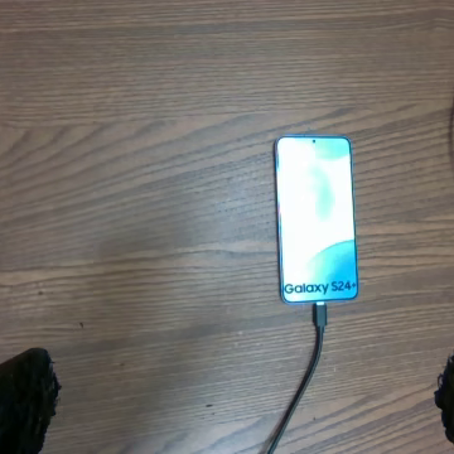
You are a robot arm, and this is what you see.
How far ahead along the tool axis is the phone at <312, 157> from the TCP?
0.32 m

To center the gripper on the phone at <312, 157>, go left or right?
Right

